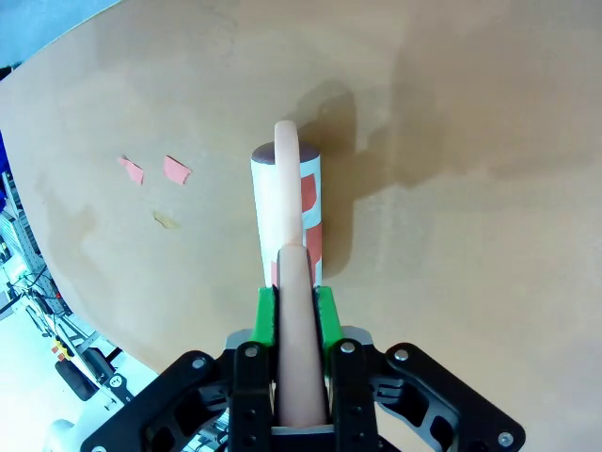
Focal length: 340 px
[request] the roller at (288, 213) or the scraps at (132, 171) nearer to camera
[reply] The roller
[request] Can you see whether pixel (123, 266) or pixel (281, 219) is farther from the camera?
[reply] Pixel (123, 266)
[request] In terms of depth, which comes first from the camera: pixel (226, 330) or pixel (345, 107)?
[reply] Pixel (345, 107)
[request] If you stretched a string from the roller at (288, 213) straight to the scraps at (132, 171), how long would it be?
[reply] 22.9 cm
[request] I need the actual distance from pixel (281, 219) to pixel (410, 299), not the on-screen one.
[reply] 11.5 cm
